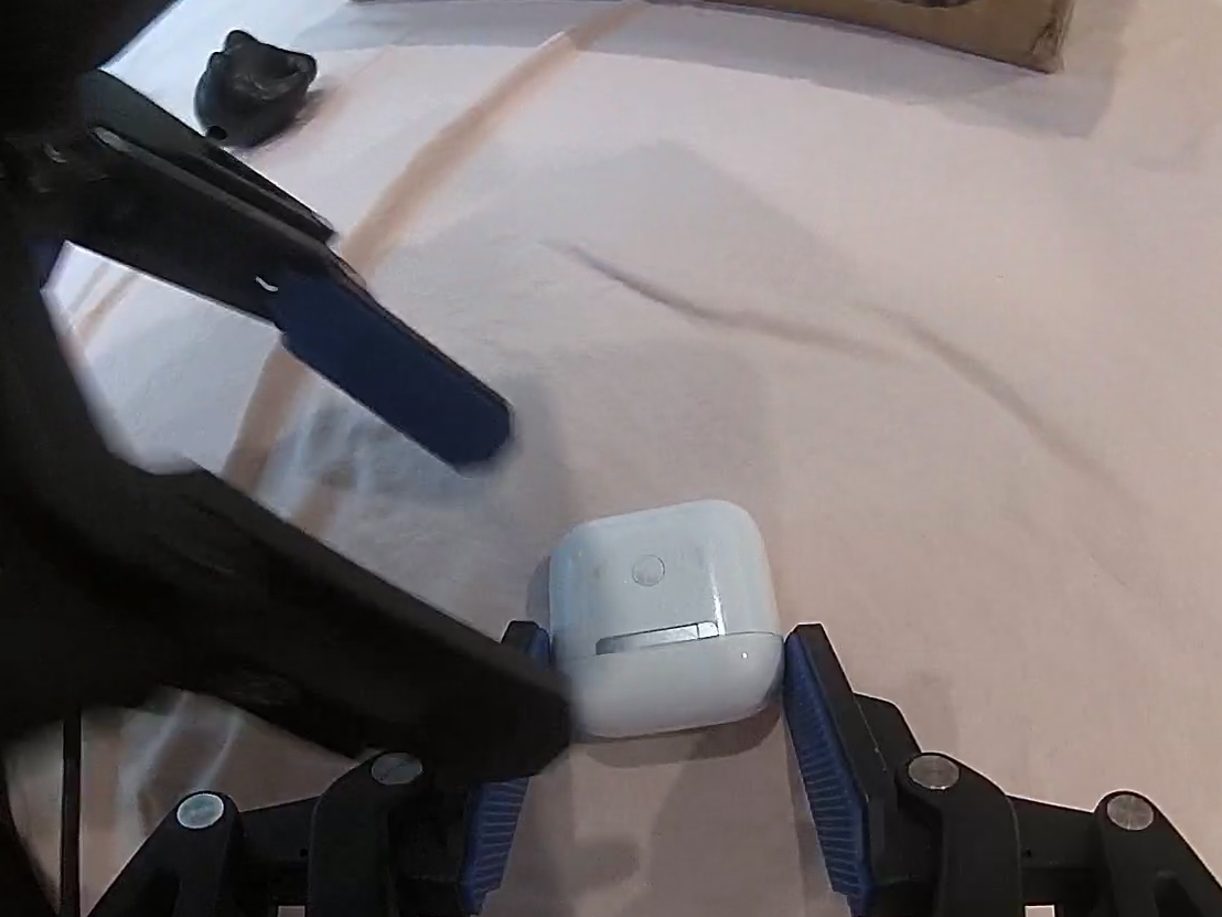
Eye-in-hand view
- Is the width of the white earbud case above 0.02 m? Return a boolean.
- true
